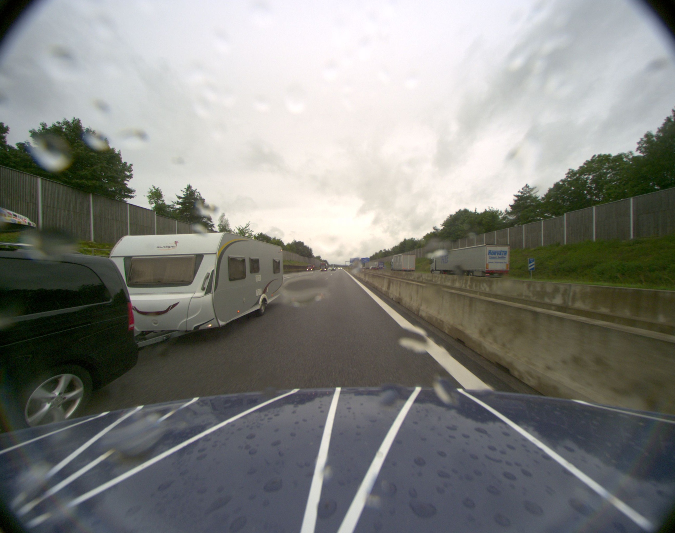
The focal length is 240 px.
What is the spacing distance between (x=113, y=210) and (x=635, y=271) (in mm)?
52355

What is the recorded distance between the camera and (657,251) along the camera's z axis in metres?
22.9

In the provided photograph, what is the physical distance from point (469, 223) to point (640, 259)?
41.7 meters

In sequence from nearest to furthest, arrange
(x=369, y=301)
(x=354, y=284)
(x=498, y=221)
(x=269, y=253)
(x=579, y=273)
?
(x=269, y=253) → (x=369, y=301) → (x=354, y=284) → (x=579, y=273) → (x=498, y=221)

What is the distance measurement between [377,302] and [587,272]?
29.8 m

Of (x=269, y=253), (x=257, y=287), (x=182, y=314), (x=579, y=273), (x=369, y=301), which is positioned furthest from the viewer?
(x=579, y=273)

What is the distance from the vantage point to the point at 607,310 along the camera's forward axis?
567cm

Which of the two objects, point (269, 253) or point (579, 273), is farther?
point (579, 273)

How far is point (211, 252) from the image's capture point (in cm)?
512

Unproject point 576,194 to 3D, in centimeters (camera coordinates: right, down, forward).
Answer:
(3708, -1161, 3696)

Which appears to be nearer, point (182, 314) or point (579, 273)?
point (182, 314)

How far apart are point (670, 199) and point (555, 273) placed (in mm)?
11558

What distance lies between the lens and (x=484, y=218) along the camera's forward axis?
60172 mm

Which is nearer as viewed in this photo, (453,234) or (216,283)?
(216,283)

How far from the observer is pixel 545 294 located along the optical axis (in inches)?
291

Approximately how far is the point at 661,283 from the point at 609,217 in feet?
50.3

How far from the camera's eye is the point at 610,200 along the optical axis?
32942mm

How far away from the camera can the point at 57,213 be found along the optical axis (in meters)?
20.6

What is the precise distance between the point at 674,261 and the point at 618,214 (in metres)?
11.5

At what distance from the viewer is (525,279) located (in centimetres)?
2841

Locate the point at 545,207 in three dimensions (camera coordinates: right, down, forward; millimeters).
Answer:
(36168, -10730, 41556)

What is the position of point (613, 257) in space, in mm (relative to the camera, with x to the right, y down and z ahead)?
(28529, -1272, 24653)

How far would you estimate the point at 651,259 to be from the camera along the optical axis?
72.1 feet
